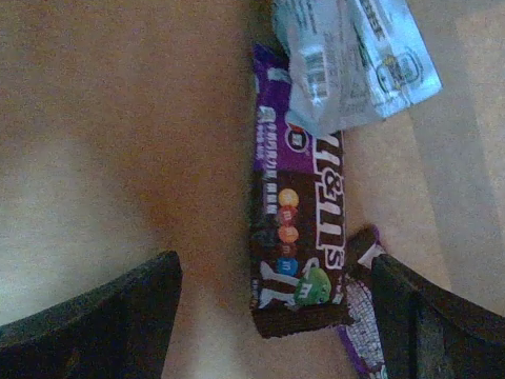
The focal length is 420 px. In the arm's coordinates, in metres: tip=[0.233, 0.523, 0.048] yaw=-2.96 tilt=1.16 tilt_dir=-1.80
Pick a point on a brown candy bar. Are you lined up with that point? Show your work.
Brown candy bar: at (296, 237)
Spot straight below the gripper: (231, 256)
Error right in the image ≈ 0.024 m
Error up in the image ≈ 0.009 m
Image right, in the arm's axes = (cos(yaw), sin(yaw)) = (cos(-2.96), sin(-2.96)) = (-0.984, -0.181)
Image up, in the arm's axes = (-sin(yaw), cos(yaw)) = (0.181, -0.984)
Move = error right * image right + error up * image up = 0.024 * (-0.984, -0.181) + 0.009 * (0.181, -0.984) = (-0.022, -0.013) m
New position = tip + move = (0.233, 0.523) + (-0.022, -0.013) = (0.211, 0.510) m
Distance to move = sqrt((-0.022)^2 + (-0.013)^2) = 0.026 m
Lined up (within 0.02 m)? 0.026 >= 0.02, so no
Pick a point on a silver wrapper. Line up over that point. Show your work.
Silver wrapper: at (351, 40)
Spot straight below the gripper: (231, 256)
Error right in the image ≈ 0.045 m
Error up in the image ≈ 0.101 m
Image right, in the arm's axes = (cos(yaw), sin(yaw)) = (cos(-2.96), sin(-2.96)) = (-0.984, -0.181)
Image up, in the arm's axes = (-sin(yaw), cos(yaw)) = (0.181, -0.984)
Move = error right * image right + error up * image up = 0.045 * (-0.984, -0.181) + 0.101 * (0.181, -0.984) = (-0.026, -0.108) m
New position = tip + move = (0.233, 0.523) + (-0.026, -0.108) = (0.207, 0.415) m
Distance to move = sqrt((-0.026)^2 + (-0.108)^2) = 0.111 m
Lined up already (within 0.02 m)? 0.111 >= 0.02, so no
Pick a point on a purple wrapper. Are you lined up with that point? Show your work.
Purple wrapper: at (367, 351)
Spot straight below the gripper: (231, 256)
Error right in the image ≈ 0.085 m
Error up in the image ≈ -0.049 m
Image right, in the arm's axes = (cos(yaw), sin(yaw)) = (cos(-2.96), sin(-2.96)) = (-0.984, -0.181)
Image up, in the arm's axes = (-sin(yaw), cos(yaw)) = (0.181, -0.984)
Move = error right * image right + error up * image up = 0.085 * (-0.984, -0.181) + (-0.049) * (0.181, -0.984) = (-0.093, 0.033) m
New position = tip + move = (0.233, 0.523) + (-0.093, 0.033) = (0.140, 0.556) m
Distance to move = sqrt((-0.093)^2 + 0.033^2) = 0.099 m
Lined up (within 0.02 m)? 0.099 >= 0.02, so no
